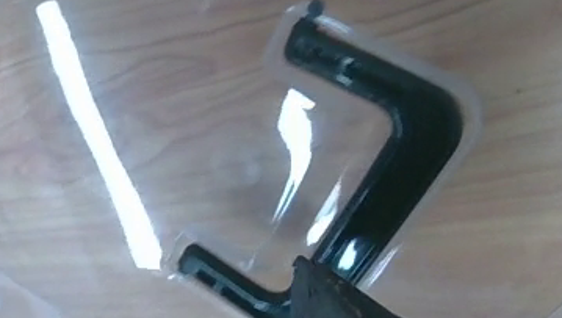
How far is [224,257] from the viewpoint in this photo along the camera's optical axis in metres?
0.203

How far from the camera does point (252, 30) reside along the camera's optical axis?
16.9 cm

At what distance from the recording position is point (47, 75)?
7.53 inches

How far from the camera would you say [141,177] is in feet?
0.652

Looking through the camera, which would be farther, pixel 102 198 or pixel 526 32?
pixel 102 198

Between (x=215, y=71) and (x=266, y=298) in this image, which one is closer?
(x=215, y=71)

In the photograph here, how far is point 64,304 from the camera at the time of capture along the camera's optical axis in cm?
23.4

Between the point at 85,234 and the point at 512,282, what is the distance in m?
0.127

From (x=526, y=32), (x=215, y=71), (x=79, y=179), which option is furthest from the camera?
(x=79, y=179)

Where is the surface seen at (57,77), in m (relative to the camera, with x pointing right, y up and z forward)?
(-0.066, 0.024, 0.191)

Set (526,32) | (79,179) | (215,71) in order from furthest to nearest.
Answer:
1. (79,179)
2. (215,71)
3. (526,32)

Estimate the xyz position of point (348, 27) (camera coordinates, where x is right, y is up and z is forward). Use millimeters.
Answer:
(14, 30, 162)

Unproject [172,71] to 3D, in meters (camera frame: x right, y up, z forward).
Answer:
(-0.029, 0.024, 0.180)

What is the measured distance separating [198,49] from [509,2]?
0.072 m

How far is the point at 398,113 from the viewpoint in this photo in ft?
0.552

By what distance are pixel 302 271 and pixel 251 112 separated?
5.6 centimetres

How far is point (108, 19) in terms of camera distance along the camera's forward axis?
177 millimetres

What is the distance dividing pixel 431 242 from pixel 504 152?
1.18 inches

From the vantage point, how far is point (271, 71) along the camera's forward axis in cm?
17.2

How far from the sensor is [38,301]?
0.238 meters

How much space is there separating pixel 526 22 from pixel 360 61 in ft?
0.114

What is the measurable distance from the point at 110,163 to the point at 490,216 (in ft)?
0.345

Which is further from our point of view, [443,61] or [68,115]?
[68,115]
